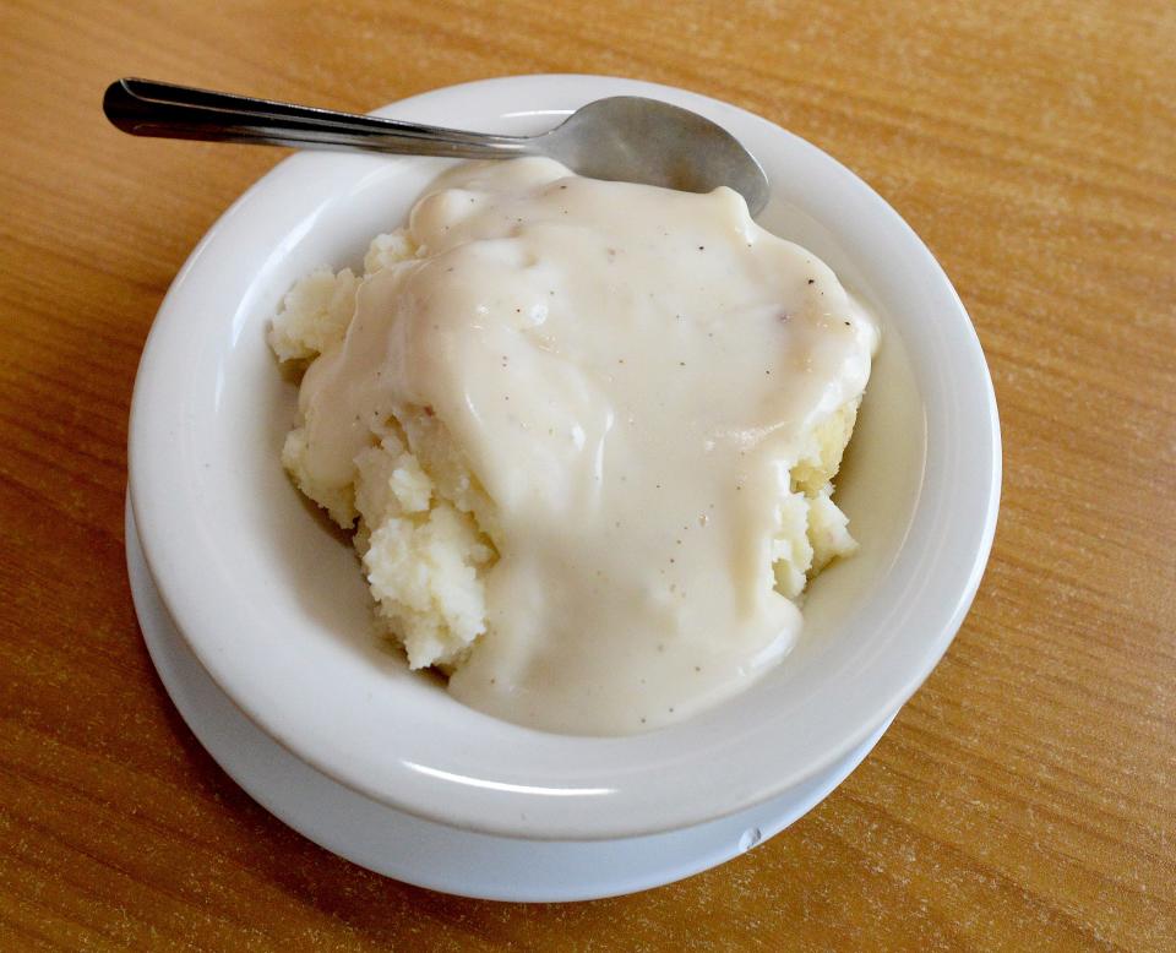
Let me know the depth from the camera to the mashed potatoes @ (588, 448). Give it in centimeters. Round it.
That's 30 cm.
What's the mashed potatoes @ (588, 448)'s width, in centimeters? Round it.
Around 12 cm across.
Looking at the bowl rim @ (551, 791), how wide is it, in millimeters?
156 mm, roughly.
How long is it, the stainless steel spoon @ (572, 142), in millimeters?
It measures roughly 149 mm.
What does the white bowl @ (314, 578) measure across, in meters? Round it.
About 0.17 m.
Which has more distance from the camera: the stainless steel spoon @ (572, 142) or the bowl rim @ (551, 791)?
My answer is the stainless steel spoon.
